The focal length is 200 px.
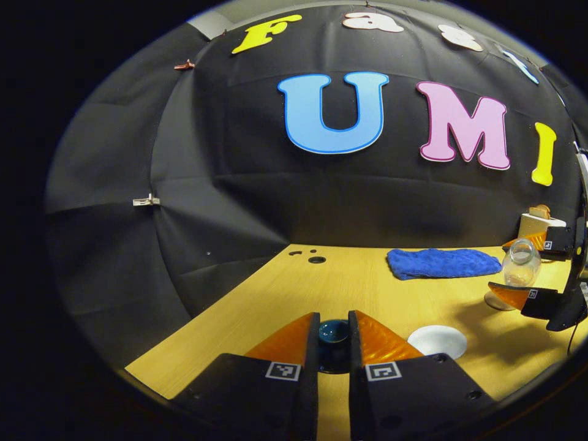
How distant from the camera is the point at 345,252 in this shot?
640 mm

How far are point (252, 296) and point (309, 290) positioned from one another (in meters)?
0.130

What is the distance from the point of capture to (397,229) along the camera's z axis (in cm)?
56.1

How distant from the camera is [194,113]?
0.571 metres

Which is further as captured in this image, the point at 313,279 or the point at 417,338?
the point at 313,279

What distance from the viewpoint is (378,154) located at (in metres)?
0.484

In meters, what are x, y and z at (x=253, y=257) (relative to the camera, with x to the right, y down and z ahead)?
(-0.163, 0.164, 0.758)

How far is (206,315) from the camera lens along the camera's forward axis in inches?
12.19

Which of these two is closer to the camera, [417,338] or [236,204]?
[417,338]

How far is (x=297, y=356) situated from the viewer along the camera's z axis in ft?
0.262

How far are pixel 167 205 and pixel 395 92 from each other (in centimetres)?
81.5

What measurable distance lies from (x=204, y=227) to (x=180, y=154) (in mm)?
316

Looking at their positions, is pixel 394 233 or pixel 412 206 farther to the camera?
pixel 394 233

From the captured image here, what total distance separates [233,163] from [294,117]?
0.270 metres

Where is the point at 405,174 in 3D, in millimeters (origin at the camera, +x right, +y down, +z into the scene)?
(313, -155, 480)

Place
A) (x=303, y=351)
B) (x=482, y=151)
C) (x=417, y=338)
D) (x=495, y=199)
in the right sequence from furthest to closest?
(x=495, y=199), (x=482, y=151), (x=417, y=338), (x=303, y=351)

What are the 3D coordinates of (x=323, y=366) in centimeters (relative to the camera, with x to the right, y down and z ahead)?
(1.3, 10.1, 8.7)

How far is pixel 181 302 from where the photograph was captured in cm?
58.4

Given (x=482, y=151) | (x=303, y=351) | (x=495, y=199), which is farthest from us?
(x=495, y=199)

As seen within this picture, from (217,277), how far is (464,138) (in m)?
1.011

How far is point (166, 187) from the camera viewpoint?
57.0 cm

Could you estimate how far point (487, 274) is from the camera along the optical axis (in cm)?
30.0

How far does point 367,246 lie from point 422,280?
0.259m
